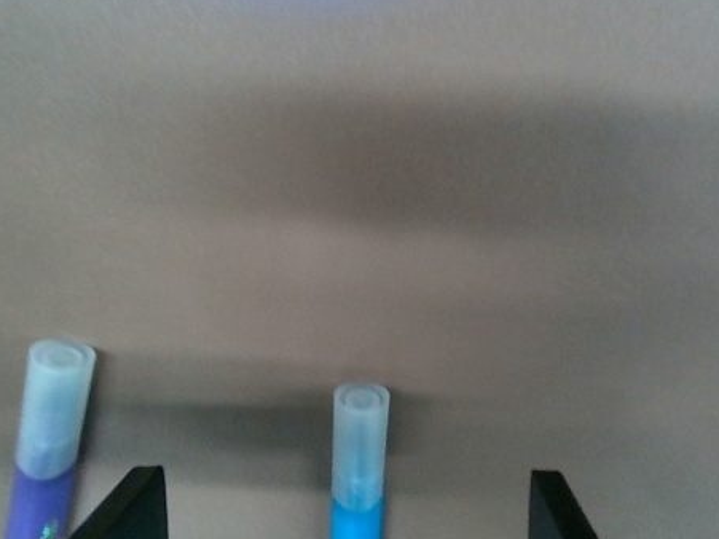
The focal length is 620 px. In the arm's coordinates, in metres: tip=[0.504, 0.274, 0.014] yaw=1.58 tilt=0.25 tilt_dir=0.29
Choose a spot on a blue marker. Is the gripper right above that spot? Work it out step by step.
Blue marker: at (357, 523)
Where the gripper would land: (354, 456)
Error right in the picture ≈ 0.000 m
Error up in the picture ≈ -0.024 m
Picture right, in the arm's axes = (cos(yaw), sin(yaw)) = (cos(1.58), sin(1.58)) = (-0.009, 1.000)
Picture up, in the arm's axes = (-sin(yaw), cos(yaw)) = (-1.000, -0.009)
Move = error right * picture right + error up * picture up = 0.000 * (-0.009, 1.000) + (-0.024) * (-1.000, -0.009) = (0.024, 0.000) m
New position = tip + move = (0.504, 0.274) + (0.024, 0.000) = (0.528, 0.274) m
Length of the move = sqrt(0.024^2 + 0.000^2) = 0.024 m
Lined up (within 0.02 m)? 0.024 >= 0.02, so no
